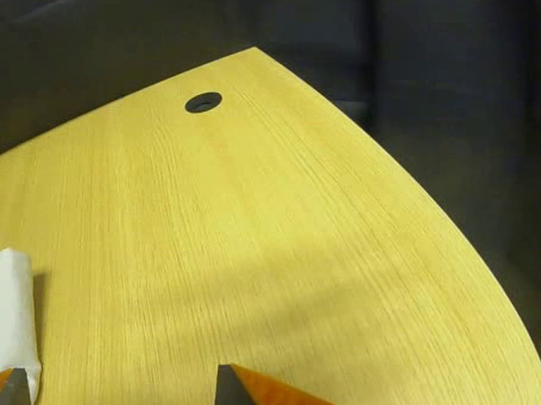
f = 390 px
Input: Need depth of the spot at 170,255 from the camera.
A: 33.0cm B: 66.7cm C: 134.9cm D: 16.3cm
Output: A
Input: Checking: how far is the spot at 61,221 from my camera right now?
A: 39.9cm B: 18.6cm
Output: A
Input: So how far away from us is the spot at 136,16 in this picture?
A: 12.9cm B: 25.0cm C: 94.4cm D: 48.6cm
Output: D
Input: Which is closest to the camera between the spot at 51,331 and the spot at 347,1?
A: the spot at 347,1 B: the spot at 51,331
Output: B
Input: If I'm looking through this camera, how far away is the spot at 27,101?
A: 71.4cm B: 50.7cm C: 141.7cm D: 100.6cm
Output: B
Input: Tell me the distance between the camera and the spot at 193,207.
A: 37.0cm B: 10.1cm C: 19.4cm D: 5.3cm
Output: A
